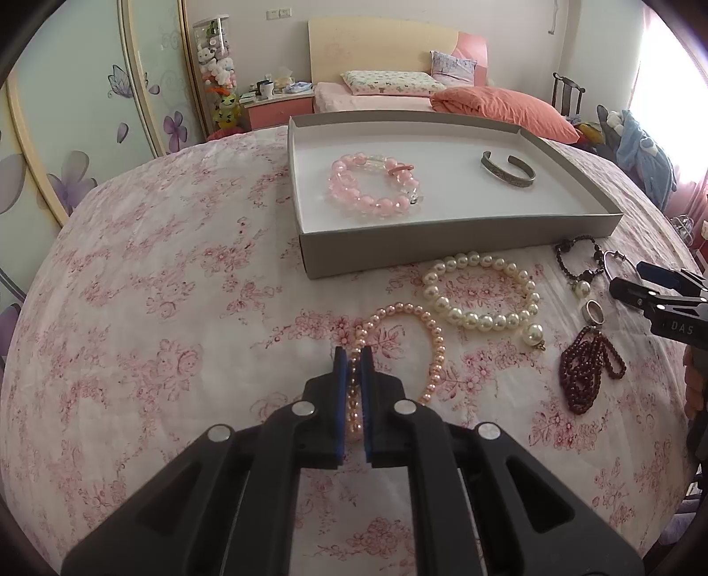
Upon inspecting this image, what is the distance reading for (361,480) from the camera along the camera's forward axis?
95 mm

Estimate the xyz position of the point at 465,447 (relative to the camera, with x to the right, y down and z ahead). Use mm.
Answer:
(33, 46, 64)

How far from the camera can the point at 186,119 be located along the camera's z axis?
1.303m

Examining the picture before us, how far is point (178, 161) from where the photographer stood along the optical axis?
0.277 m

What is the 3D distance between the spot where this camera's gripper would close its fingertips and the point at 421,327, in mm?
40

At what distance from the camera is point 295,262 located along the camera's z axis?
0.166 metres

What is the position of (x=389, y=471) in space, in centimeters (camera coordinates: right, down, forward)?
(1.6, 7.8, 9.7)

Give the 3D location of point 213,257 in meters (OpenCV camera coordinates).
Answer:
(-0.095, -0.022, 0.169)

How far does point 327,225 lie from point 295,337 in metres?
0.083

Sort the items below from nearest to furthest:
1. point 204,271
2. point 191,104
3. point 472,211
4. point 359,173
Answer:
point 204,271, point 472,211, point 359,173, point 191,104

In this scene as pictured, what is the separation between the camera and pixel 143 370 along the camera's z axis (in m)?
0.118

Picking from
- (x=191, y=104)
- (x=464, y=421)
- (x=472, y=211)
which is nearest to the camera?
(x=464, y=421)

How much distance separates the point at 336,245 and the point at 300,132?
19.8cm

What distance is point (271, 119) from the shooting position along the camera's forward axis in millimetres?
1506

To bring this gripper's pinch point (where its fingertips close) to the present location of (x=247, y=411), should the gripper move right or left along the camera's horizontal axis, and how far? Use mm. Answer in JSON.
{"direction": "left", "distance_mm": 49}

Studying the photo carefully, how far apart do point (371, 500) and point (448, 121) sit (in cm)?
37.2

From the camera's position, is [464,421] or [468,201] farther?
[468,201]

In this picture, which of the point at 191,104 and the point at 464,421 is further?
the point at 191,104

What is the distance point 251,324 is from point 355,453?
0.278 ft

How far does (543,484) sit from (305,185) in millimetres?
235

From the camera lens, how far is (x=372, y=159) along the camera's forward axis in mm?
227

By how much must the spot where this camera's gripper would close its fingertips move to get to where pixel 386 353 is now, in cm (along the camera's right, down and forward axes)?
(1.7, -0.3, 0.0)

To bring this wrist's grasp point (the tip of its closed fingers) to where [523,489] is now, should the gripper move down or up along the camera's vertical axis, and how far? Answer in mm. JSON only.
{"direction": "down", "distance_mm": 17}

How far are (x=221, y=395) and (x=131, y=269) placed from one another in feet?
0.462

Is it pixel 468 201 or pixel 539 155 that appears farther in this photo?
pixel 539 155

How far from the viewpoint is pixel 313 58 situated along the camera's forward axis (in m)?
1.397

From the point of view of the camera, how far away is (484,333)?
13.6 cm
